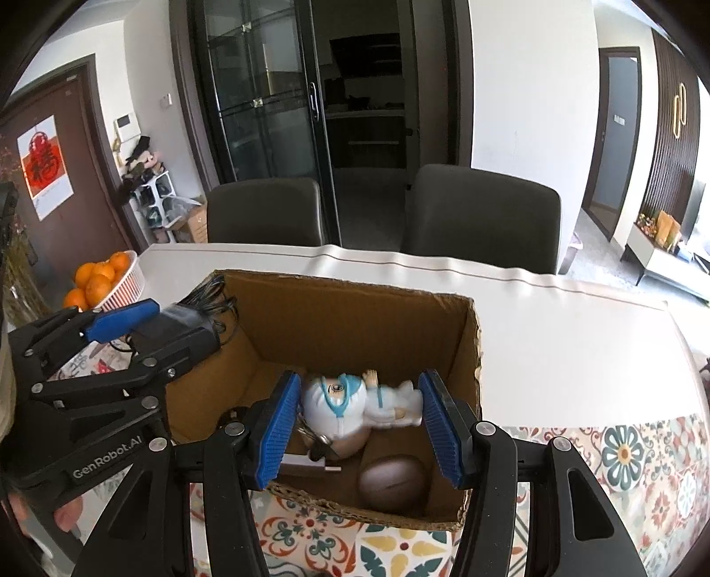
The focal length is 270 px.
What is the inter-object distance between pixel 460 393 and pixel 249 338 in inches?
9.44

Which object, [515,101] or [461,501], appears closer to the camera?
[461,501]

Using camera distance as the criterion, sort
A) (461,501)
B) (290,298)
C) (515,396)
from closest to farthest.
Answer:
(461,501) → (290,298) → (515,396)

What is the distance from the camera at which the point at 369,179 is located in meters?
2.834

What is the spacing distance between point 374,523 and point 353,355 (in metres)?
0.180

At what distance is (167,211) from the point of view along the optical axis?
1.485m

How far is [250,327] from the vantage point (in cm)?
28.8

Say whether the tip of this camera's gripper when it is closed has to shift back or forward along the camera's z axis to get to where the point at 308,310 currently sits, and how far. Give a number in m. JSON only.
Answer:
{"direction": "forward", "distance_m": 0.107}

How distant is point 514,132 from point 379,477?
1292mm

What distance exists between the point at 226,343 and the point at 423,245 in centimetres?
50.9

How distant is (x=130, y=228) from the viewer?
147.2 centimetres

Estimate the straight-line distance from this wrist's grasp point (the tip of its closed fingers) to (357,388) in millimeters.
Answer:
24

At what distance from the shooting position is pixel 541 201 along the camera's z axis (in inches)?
19.65

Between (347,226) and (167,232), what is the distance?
4.559 feet

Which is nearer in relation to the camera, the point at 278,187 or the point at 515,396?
the point at 515,396

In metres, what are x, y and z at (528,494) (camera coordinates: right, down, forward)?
(0.176, 0.196, 0.191)

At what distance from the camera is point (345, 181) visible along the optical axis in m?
2.869

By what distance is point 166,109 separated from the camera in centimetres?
108.6

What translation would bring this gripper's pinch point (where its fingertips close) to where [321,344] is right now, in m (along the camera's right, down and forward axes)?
(-0.039, 0.002, 0.140)

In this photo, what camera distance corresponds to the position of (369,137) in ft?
8.933

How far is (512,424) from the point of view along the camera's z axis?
0.835 ft

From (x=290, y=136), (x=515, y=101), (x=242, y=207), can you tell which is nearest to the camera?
(x=242, y=207)

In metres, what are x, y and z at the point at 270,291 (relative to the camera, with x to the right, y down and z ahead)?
(-0.078, -0.013, 0.233)

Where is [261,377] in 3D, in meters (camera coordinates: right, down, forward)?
(-0.122, 0.090, 0.320)

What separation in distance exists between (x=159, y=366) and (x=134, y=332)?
6.1 cm

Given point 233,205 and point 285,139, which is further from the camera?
point 285,139

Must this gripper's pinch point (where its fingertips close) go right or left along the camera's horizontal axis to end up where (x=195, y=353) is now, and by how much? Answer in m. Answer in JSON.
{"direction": "left", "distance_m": 0.089}
